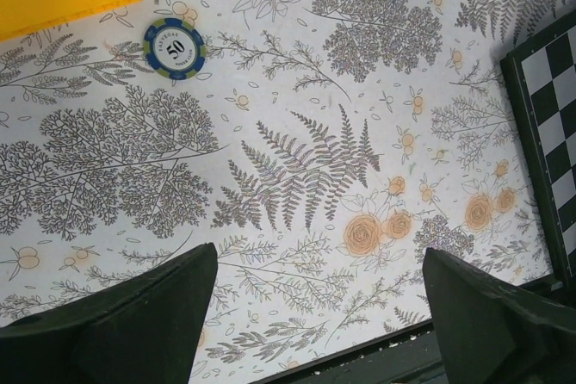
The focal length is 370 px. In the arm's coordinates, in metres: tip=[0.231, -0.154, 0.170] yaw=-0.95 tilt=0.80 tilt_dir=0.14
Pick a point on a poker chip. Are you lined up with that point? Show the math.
Poker chip: pixel (175, 47)
Spot straight below the gripper: (235, 199)
Error right in the picture ≈ -0.038 m
Error up in the picture ≈ 0.108 m
Picture right, in the arm's axes = (cos(yaw), sin(yaw)) = (cos(-0.95), sin(-0.95)) = (0.582, -0.813)
Picture up, in the arm's axes = (-sin(yaw), cos(yaw)) = (0.813, 0.582)
Move = error right × picture right + error up × picture up = -0.038 × (0.582, -0.813) + 0.108 × (0.813, 0.582) = (0.066, 0.094) m
New position = tip + move = (0.231, -0.154) + (0.066, 0.094) = (0.297, -0.060) m
Length of the move = √(0.066² + 0.094²) = 0.115 m
Lined up (within 0.02 m)? 0.115 ≥ 0.02, so no
